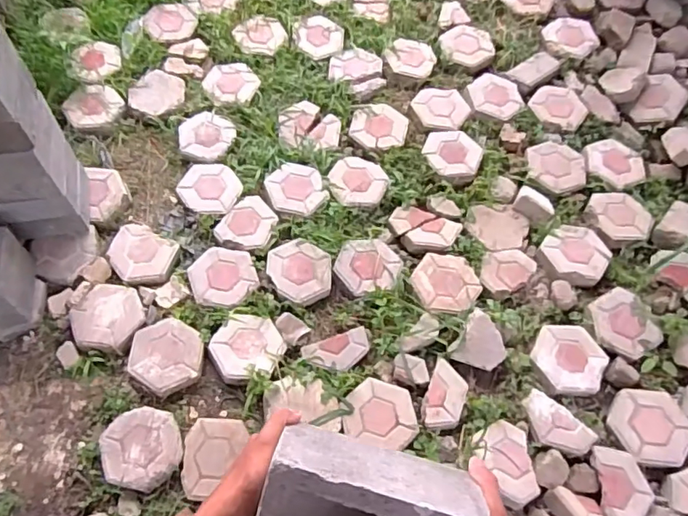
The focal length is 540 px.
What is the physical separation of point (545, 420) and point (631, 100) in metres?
1.137

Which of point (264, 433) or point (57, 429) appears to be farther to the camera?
point (57, 429)

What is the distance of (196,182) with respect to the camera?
5.609ft

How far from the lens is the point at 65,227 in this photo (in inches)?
59.15

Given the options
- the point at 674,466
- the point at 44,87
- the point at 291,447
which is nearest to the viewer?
the point at 291,447

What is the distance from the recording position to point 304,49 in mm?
1960

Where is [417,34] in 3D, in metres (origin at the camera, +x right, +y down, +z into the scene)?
(0.266, -0.835, 2.061)

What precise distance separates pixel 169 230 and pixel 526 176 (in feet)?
3.874

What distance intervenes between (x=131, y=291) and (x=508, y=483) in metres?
1.140

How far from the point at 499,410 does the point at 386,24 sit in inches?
56.09

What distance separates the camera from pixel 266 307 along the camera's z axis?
1553 mm

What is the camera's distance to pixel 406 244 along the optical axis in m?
1.713

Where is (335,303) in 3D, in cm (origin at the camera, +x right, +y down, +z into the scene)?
(-3.2, 13.7, 160.2)

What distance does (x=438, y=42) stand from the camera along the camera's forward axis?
80.78 inches

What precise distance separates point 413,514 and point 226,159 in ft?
4.868

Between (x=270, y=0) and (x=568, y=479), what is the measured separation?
1855mm

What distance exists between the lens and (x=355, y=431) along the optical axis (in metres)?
1.433

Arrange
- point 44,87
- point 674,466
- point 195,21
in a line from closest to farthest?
point 674,466
point 44,87
point 195,21

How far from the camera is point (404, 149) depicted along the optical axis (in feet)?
6.024

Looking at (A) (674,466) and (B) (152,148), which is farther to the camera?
(B) (152,148)

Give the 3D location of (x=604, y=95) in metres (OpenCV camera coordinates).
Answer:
(0.907, -0.569, 1.987)

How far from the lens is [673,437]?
150.9 cm

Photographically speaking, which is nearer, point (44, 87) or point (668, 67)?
point (44, 87)
